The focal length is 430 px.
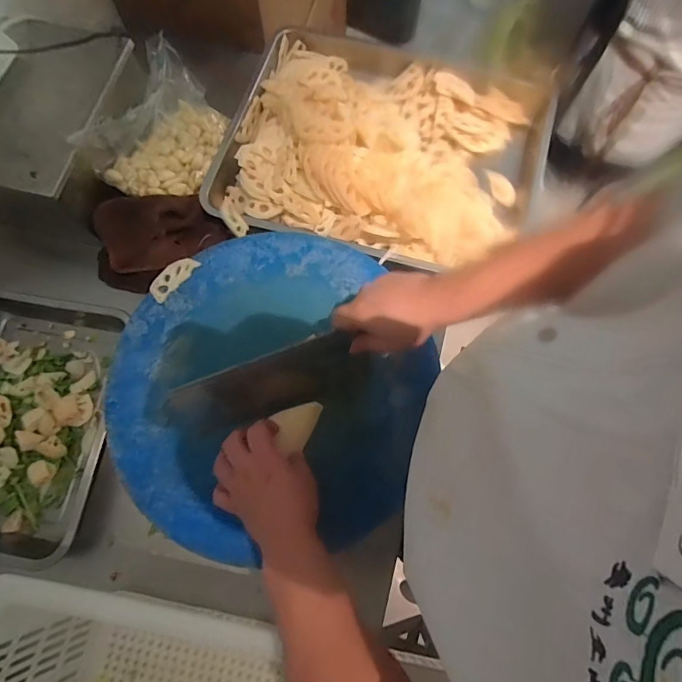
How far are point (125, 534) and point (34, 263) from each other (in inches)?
18.18

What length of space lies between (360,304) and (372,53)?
22.38 inches

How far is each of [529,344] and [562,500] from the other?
11.6cm

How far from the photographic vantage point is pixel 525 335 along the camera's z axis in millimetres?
305

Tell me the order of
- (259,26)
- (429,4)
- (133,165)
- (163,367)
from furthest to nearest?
(429,4) → (259,26) → (133,165) → (163,367)

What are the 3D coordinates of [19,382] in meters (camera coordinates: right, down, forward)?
(-0.454, 0.059, 0.613)

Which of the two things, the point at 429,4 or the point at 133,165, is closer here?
the point at 133,165

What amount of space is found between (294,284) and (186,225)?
22.1cm

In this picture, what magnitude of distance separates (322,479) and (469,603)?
0.317 m

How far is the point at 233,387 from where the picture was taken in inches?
21.46

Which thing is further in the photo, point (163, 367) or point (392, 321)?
point (163, 367)

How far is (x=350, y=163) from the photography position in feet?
2.045

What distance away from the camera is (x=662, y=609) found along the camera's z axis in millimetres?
153

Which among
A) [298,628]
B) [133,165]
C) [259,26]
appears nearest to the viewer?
[298,628]

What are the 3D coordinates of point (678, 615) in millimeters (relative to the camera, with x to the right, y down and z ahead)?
(115, 94, 148)

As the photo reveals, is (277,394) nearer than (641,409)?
No

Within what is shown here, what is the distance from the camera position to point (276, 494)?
416 millimetres

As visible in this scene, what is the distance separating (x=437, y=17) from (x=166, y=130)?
1.670m

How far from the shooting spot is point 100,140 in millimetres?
612

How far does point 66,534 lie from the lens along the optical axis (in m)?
0.554

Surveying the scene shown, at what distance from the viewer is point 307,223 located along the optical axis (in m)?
0.649

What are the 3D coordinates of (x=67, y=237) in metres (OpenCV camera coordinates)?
(-0.455, -0.172, 0.721)

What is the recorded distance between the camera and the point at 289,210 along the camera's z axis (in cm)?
64.9
